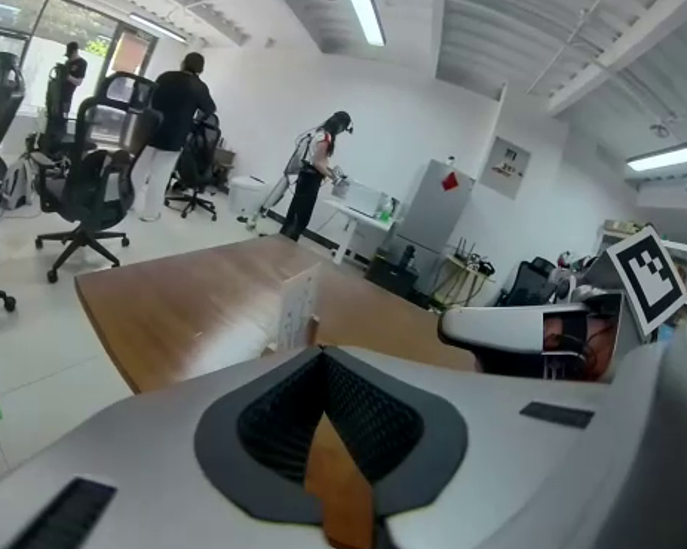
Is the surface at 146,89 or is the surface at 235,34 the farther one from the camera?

surface at 235,34

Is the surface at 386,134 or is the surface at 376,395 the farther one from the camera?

surface at 386,134

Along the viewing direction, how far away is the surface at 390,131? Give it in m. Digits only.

2.50

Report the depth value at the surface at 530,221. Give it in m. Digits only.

2.23

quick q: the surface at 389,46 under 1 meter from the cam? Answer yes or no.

No.

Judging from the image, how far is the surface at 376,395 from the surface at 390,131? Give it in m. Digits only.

3.12

